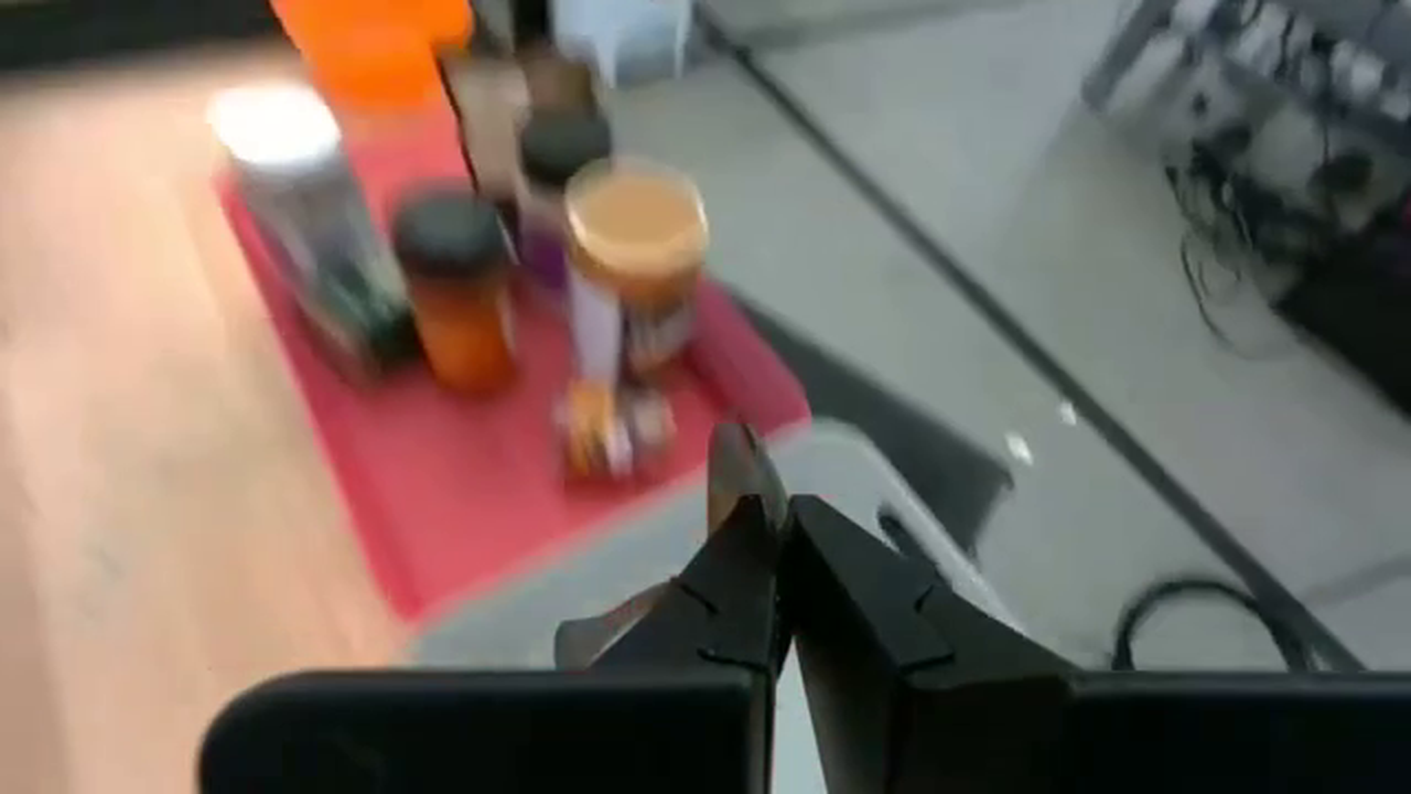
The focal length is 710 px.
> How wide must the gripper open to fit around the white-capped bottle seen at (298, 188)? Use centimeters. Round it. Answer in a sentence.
The breadth of the white-capped bottle seen at (298, 188) is about 4cm.
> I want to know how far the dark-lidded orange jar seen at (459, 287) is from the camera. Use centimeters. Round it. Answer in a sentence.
The dark-lidded orange jar seen at (459, 287) has a depth from the camera of 30cm.
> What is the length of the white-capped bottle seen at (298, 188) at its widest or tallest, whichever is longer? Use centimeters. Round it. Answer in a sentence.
Tip to tip, the white-capped bottle seen at (298, 188) measures about 13cm.
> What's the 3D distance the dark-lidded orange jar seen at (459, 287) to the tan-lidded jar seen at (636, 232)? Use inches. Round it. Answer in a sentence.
The 3D distance between the dark-lidded orange jar seen at (459, 287) and the tan-lidded jar seen at (636, 232) comes to 3in.
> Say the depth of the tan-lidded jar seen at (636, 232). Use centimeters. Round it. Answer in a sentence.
The tan-lidded jar seen at (636, 232) sits 29cm from the camera.
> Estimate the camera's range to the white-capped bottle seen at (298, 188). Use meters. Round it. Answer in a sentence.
The white-capped bottle seen at (298, 188) sits 0.30m from the camera.
